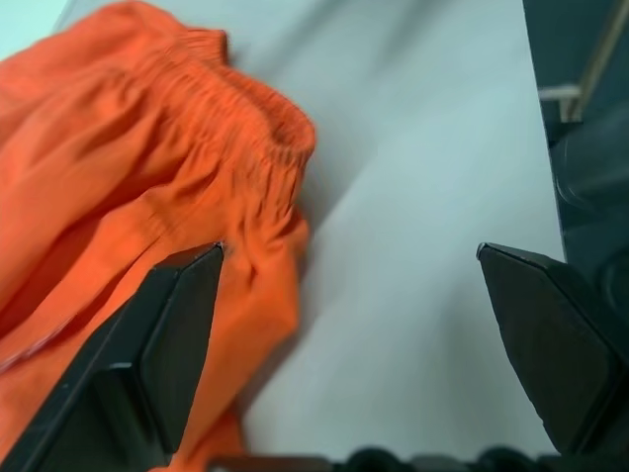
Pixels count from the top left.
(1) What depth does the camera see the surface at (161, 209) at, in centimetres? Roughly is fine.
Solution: Close to 15 cm.
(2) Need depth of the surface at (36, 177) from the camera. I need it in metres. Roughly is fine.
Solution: Roughly 0.15 m.
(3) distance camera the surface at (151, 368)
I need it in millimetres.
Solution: I'd say 62 mm.
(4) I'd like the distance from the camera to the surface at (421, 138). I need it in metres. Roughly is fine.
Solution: Approximately 0.19 m.
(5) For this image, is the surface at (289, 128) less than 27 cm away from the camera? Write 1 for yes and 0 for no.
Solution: 1
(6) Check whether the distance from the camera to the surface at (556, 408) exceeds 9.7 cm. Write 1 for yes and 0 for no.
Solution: 0
